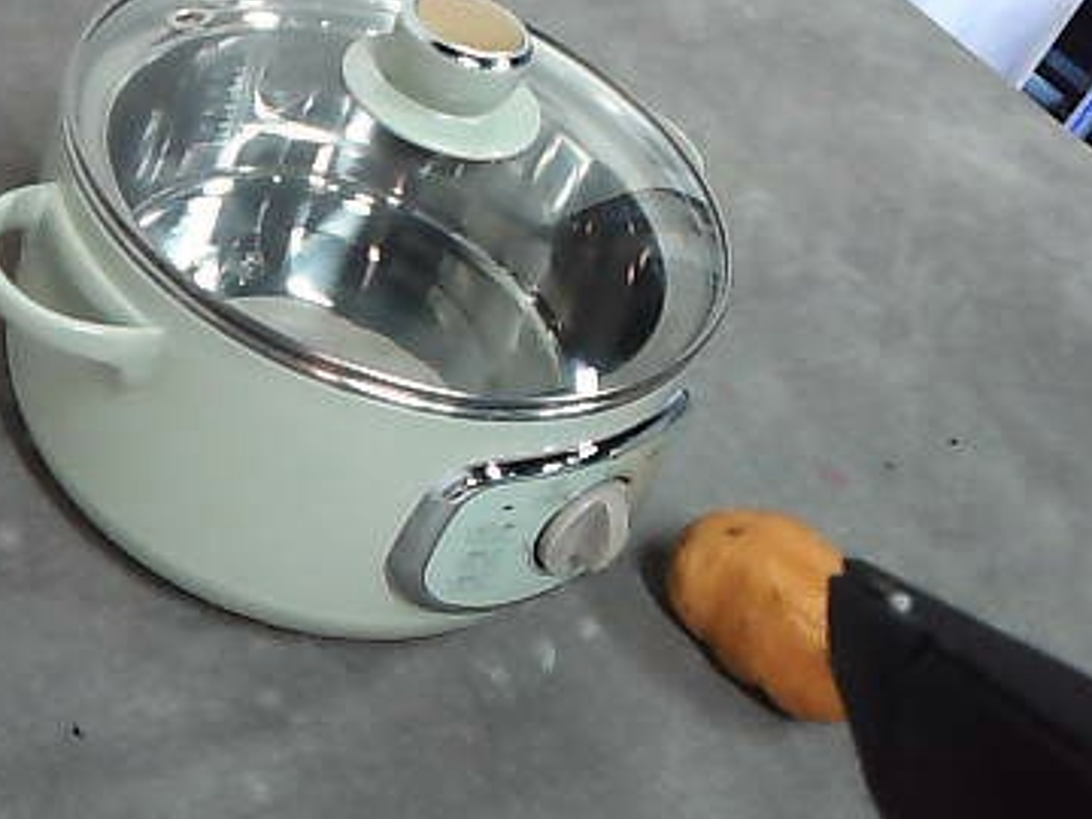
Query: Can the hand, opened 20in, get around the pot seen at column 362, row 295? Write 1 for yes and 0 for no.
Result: 1
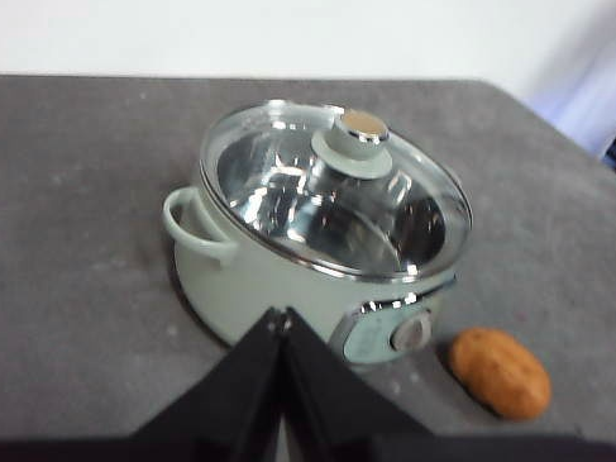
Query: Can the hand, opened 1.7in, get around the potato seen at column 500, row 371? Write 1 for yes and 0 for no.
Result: 0
